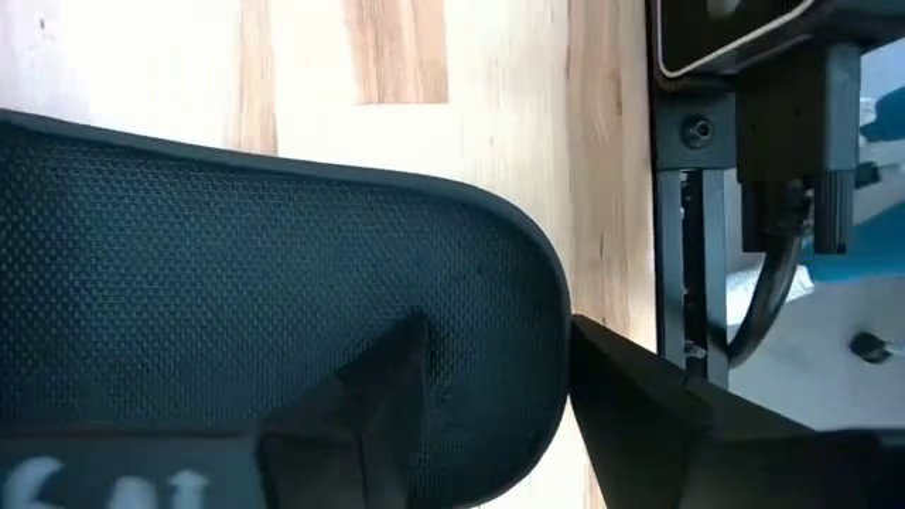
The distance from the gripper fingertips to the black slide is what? 6.5 centimetres.
